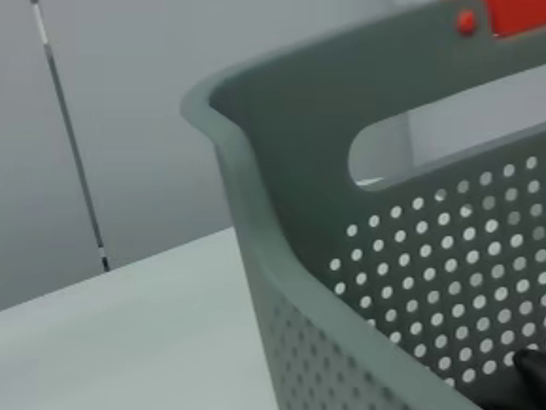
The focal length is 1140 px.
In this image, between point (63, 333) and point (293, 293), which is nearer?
point (293, 293)

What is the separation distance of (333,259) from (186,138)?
0.387 meters

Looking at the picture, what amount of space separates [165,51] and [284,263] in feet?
1.564

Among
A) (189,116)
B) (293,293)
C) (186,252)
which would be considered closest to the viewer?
(293,293)

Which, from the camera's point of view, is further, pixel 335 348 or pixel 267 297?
pixel 267 297

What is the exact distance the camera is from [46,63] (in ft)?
2.473

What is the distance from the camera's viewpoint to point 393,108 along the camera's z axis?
42.3 cm

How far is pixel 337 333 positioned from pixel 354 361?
0.016 meters

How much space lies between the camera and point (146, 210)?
809 mm

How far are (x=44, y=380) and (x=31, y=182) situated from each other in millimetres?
203

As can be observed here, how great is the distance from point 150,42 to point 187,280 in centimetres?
17.7

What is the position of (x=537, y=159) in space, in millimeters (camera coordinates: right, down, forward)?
(101, -17, 455)

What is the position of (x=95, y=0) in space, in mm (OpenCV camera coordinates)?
(-116, -133, 752)

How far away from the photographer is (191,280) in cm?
69.2

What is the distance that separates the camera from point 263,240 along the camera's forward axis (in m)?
0.327

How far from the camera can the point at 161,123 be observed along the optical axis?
2.603 feet

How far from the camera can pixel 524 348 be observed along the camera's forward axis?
0.473m

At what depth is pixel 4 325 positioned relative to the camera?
0.683 meters

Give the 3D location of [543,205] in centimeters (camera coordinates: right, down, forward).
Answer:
(10.5, 0.0, 46.1)

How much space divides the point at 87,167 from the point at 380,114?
401mm

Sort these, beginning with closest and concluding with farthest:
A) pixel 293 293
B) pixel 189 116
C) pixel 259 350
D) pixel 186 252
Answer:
pixel 293 293
pixel 189 116
pixel 259 350
pixel 186 252

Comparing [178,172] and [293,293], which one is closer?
[293,293]

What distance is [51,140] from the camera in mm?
772
